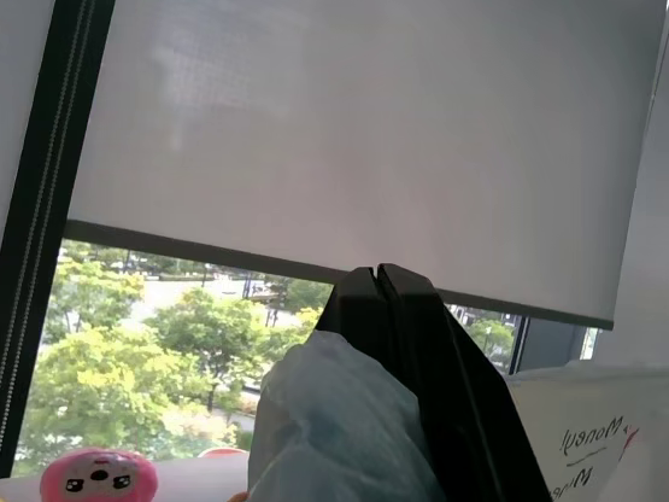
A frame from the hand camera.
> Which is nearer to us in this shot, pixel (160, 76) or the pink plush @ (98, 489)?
the pink plush @ (98, 489)
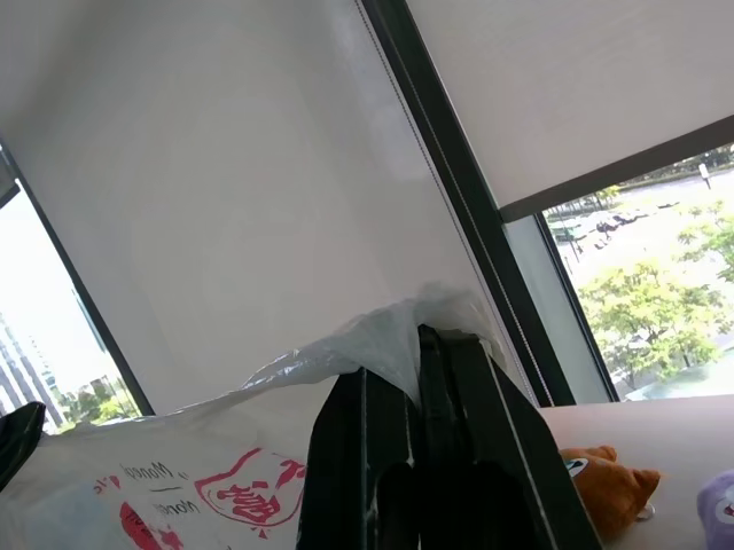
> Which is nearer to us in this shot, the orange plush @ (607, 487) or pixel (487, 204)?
the orange plush @ (607, 487)
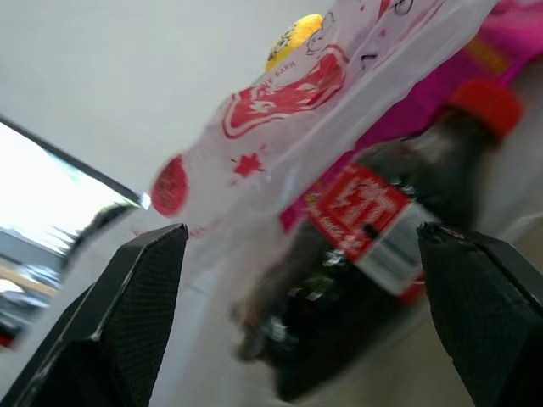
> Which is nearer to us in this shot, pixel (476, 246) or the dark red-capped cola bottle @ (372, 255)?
pixel (476, 246)
